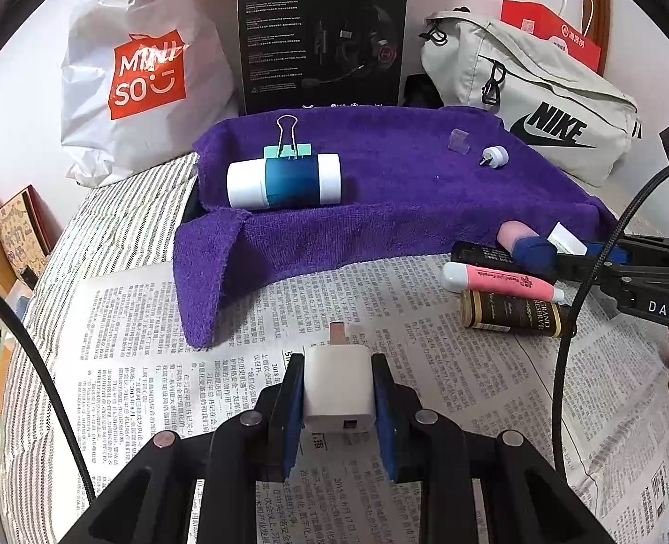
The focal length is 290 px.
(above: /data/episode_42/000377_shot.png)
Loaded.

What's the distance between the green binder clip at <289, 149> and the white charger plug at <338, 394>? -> 20.7 centimetres
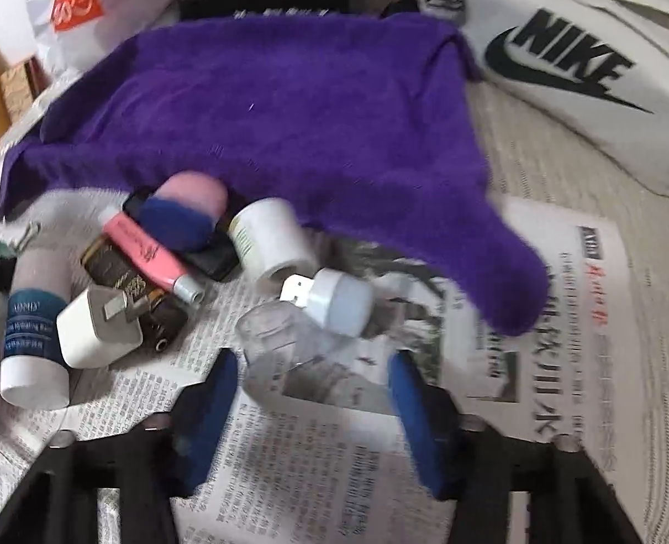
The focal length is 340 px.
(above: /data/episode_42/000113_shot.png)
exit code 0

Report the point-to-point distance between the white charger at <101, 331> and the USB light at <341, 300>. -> 9.2 centimetres
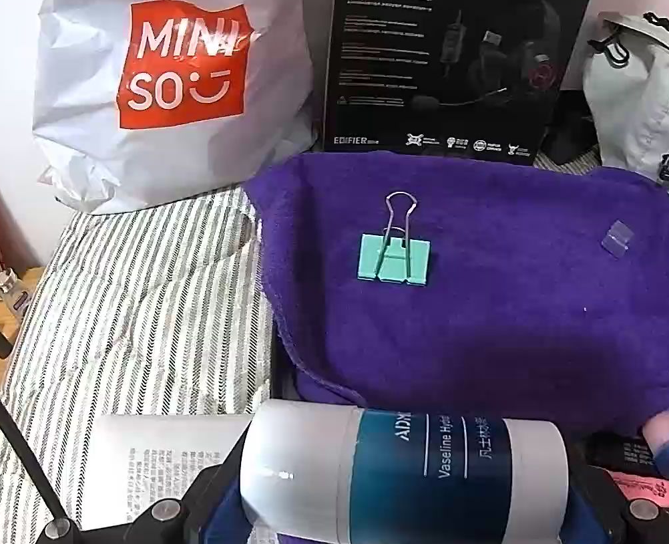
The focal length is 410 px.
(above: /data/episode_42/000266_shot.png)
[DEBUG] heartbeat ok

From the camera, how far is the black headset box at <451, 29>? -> 27.8 centimetres
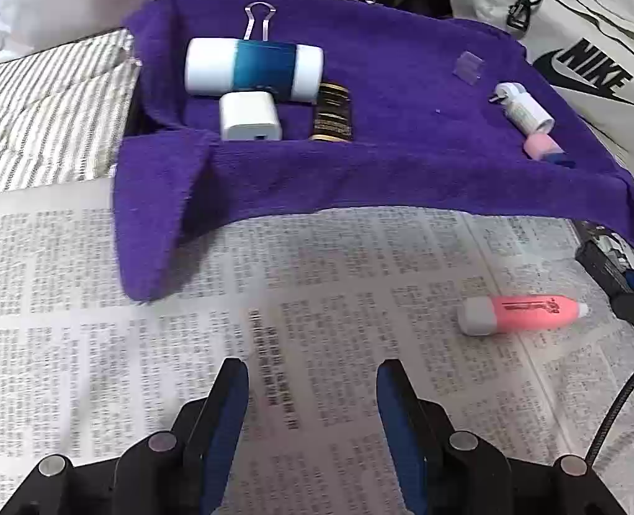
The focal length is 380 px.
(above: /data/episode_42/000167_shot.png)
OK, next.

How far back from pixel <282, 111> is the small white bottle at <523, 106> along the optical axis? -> 3.9 centimetres
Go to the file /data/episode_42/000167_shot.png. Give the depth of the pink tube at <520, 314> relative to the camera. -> 15.6 centimetres
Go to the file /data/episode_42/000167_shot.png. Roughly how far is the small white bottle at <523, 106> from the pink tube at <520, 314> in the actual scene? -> 18.6 centimetres
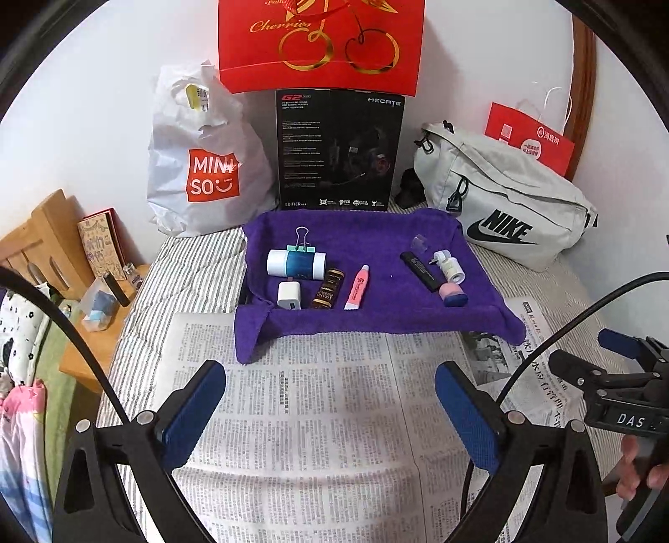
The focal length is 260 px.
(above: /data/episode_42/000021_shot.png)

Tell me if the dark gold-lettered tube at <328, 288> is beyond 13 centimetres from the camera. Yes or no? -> yes
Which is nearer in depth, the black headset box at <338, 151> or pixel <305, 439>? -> pixel <305, 439>
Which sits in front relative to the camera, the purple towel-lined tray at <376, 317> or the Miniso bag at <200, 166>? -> the purple towel-lined tray
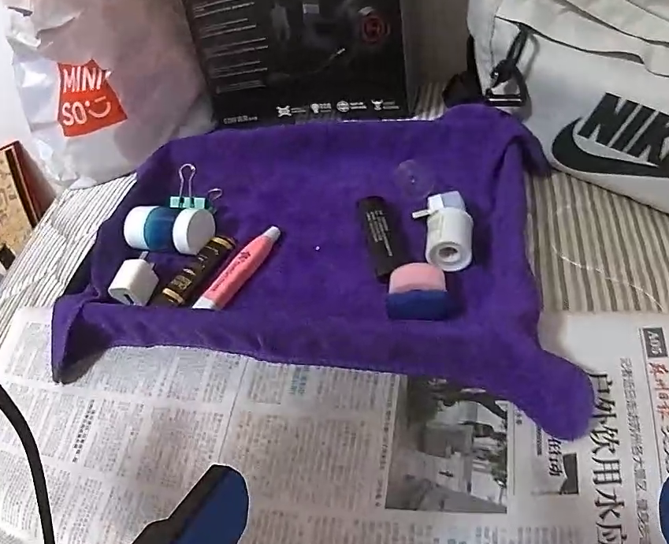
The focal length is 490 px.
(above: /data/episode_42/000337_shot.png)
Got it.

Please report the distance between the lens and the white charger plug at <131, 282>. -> 33.6 centimetres
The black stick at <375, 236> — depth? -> 32.8 centimetres
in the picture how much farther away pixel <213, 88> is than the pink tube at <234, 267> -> 14.4 centimetres
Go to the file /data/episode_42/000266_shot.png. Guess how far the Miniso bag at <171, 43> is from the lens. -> 21.1 centimetres
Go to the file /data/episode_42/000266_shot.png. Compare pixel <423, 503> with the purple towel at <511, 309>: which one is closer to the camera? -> pixel <423, 503>
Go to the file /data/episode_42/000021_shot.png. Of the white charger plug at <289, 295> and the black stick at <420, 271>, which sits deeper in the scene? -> the black stick
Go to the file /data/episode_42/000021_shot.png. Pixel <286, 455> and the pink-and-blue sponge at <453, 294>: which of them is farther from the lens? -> the pink-and-blue sponge at <453, 294>
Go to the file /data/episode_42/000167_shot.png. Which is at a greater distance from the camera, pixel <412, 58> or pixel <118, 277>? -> pixel <412, 58>
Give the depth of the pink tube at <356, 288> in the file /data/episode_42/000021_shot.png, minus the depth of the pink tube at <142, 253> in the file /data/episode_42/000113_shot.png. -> 17.9 centimetres
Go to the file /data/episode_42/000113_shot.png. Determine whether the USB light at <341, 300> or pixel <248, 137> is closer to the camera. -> the USB light at <341, 300>
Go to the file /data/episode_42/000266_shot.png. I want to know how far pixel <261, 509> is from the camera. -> 8.1 centimetres
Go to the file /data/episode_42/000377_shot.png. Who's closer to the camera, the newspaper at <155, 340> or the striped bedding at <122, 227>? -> the newspaper
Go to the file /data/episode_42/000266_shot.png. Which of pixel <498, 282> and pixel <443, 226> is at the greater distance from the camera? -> pixel <443, 226>
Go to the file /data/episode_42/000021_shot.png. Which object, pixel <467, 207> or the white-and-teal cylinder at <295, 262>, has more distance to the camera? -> pixel <467, 207>
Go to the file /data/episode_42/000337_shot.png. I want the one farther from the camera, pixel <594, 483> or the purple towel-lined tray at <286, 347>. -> the purple towel-lined tray at <286, 347>
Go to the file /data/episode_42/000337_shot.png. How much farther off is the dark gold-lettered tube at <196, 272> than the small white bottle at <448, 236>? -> 5.8 centimetres
